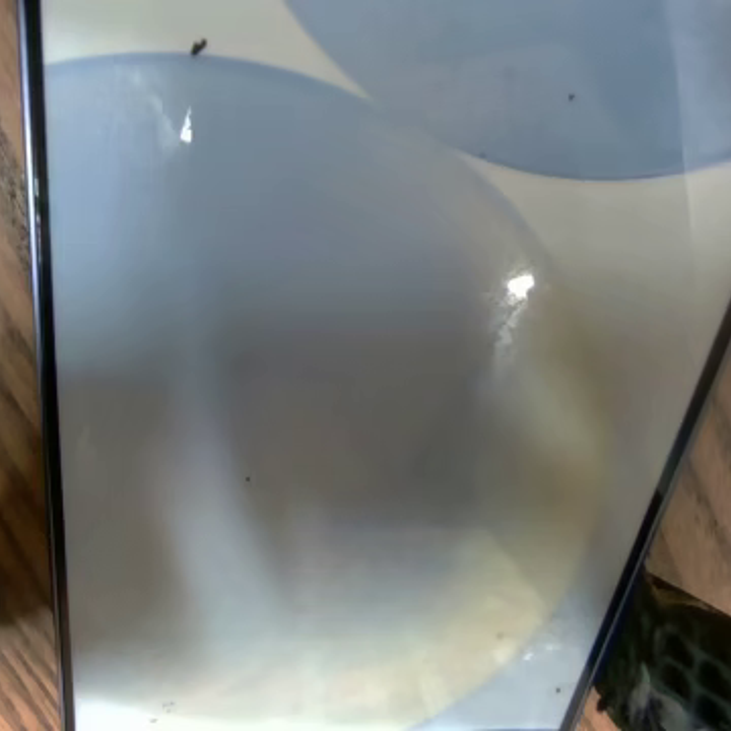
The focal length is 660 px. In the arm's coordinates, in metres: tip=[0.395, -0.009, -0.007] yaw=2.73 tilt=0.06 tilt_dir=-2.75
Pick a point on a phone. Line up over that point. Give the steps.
Phone: at (407, 212)
Going straight down, the gripper lands at: (287, 600)
Gap right in the image ≈ 0.013 m
Gap up in the image ≈ 0.056 m
Image right, in the arm's axes = (cos(yaw), sin(yaw)) = (cos(2.73), sin(2.73)) = (-0.916, 0.400)
Image up, in the arm's axes = (-sin(yaw), cos(yaw)) = (-0.400, -0.916)
Move = gap right × image right + gap up × image up = 0.013 × (-0.916, 0.400) + 0.056 × (-0.400, -0.916) = (-0.034, -0.046) m
New position = tip + move = (0.395, -0.009) + (-0.034, -0.046) = (0.361, -0.055) m
Length of the move = √((-0.034)² + (-0.046)²) = 0.057 m
Lined up to begin with (within 0.02 m)? 0.057 ≥ 0.02, so no
